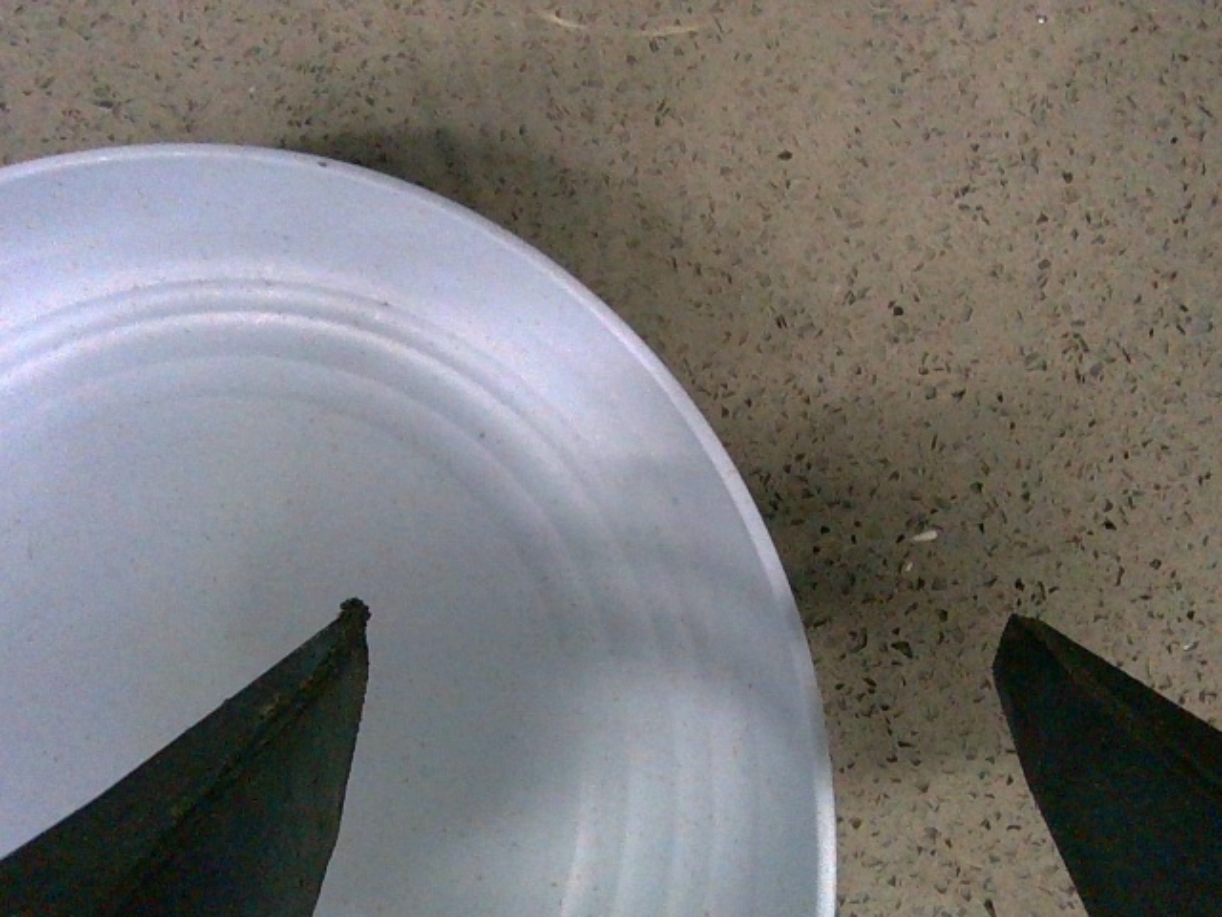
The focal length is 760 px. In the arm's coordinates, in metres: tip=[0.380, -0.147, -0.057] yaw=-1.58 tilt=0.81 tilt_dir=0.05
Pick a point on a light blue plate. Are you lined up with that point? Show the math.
Light blue plate: pixel (287, 497)
Going straight down, the gripper lands at: (667, 647)
Error right in the picture: about -0.070 m
Error up in the picture: about 0.026 m
Picture right, in the arm's axes = (cos(yaw), sin(yaw)) = (cos(-1.58), sin(-1.58)) = (-0.009, -1.000)
Picture up, in the arm's axes = (-sin(yaw), cos(yaw)) = (1.000, -0.009)
Move = error right * picture right + error up * picture up = -0.070 * (-0.009, -1.000) + 0.026 * (1.000, -0.009) = (0.027, 0.070) m
Goal = tip + move = (0.380, -0.147) + (0.027, 0.070) = (0.407, -0.077) m
Length of the move = sqrt(0.027^2 + 0.070^2) = 0.075 m
Lined up (within 0.02 m)? 0.075 >= 0.02, so no
